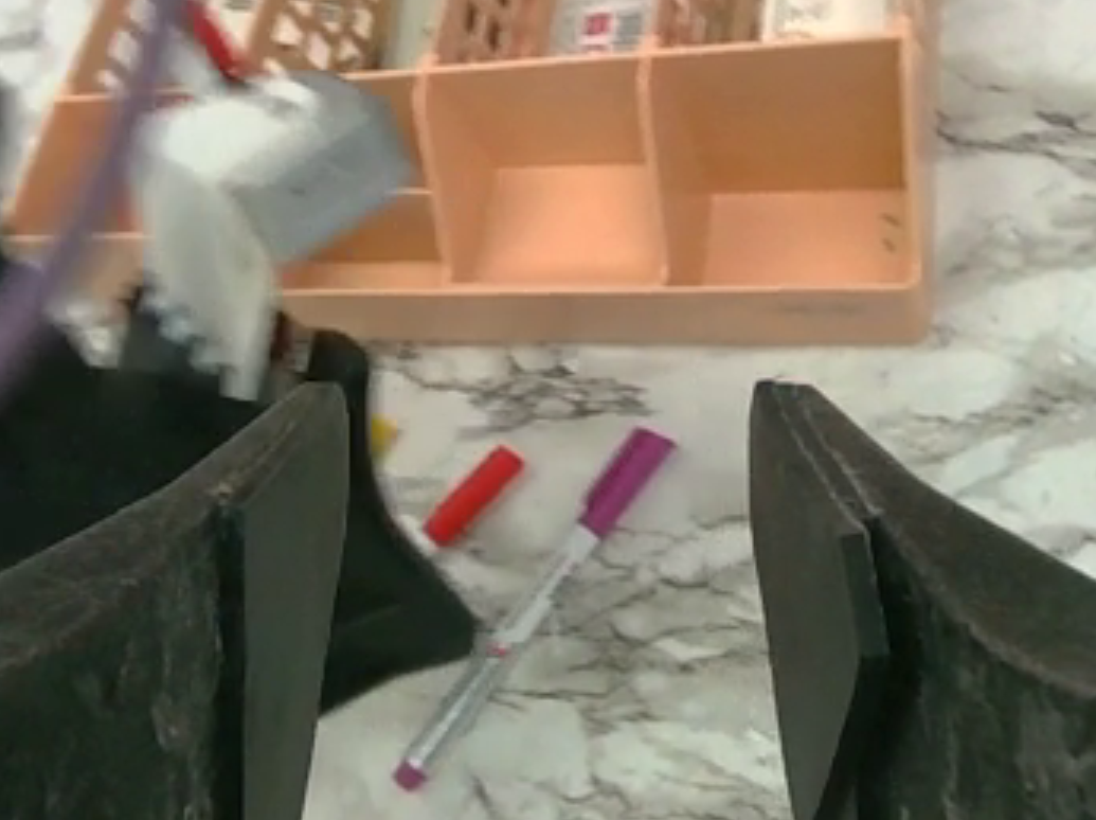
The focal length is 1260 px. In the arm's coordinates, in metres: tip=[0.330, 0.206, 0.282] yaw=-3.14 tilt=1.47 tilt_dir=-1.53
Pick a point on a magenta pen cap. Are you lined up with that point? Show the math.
Magenta pen cap: pixel (611, 494)
Where the gripper would land, going straight down: (869, 790)
Gap right in the image: about -0.074 m
Gap up in the image: about 0.098 m
Image right, in the arm's axes = (cos(yaw), sin(yaw)) = (cos(-3.14), sin(-3.14)) = (-1.000, -0.002)
Image up, in the arm's axes = (-sin(yaw), cos(yaw)) = (0.002, -1.000)
Move = gap right * image right + gap up * image up = -0.074 * (-1.000, -0.002) + 0.098 * (0.002, -1.000) = (0.074, -0.098) m
New position = tip + move = (0.330, 0.206) + (0.074, -0.098) = (0.404, 0.108) m
Distance to move = sqrt(0.074^2 + (-0.098)^2) = 0.123 m
Lined up (within 0.02 m)? 0.123 >= 0.02, so no
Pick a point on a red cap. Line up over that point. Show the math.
Red cap: pixel (468, 500)
Where the gripper would land, going straight down: (869, 790)
Gap right in the image: about -0.125 m
Gap up in the image: about 0.100 m
Image right, in the arm's axes = (cos(yaw), sin(yaw)) = (cos(-3.14), sin(-3.14)) = (-1.000, -0.002)
Image up, in the arm's axes = (-sin(yaw), cos(yaw)) = (0.002, -1.000)
Move = gap right * image right + gap up * image up = -0.125 * (-1.000, -0.002) + 0.100 * (0.002, -1.000) = (0.125, -0.100) m
New position = tip + move = (0.330, 0.206) + (0.125, -0.100) = (0.455, 0.106) m
Distance to move = sqrt(0.125^2 + (-0.100)^2) = 0.160 m
Already lined up (within 0.02 m)? 0.160 >= 0.02, so no
